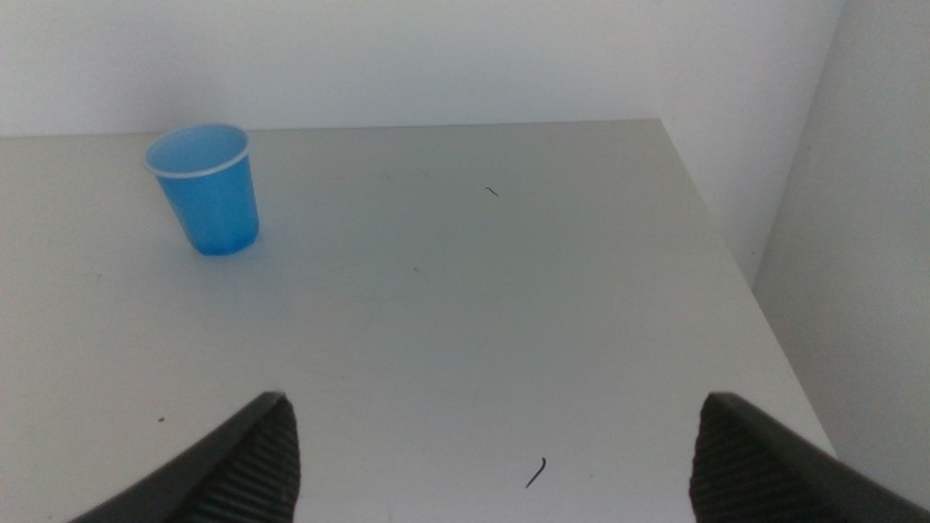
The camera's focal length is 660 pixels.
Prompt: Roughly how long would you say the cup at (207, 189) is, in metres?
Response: I'd put the cup at (207, 189) at 0.094 metres.

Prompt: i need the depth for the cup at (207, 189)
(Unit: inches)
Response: The cup at (207, 189) sits about 17.6 inches away.

